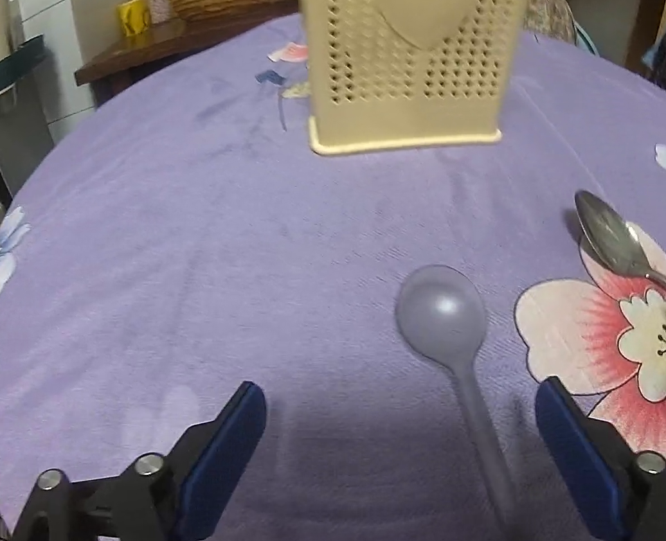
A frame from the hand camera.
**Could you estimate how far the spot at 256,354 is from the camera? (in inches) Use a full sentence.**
The range from the camera to the spot at 256,354 is 6.0 inches.

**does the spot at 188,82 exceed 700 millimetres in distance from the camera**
no

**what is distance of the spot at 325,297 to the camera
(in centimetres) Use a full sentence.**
From where the picture was taken, the spot at 325,297 is about 16.9 centimetres away.

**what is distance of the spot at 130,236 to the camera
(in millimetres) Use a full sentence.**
Looking through the camera, the spot at 130,236 is about 210 millimetres away.

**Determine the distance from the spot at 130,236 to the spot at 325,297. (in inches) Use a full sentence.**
The segment joining the spot at 130,236 and the spot at 325,297 has a length of 5.0 inches.

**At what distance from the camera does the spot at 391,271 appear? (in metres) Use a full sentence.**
In this image, the depth of the spot at 391,271 is roughly 0.176 metres.

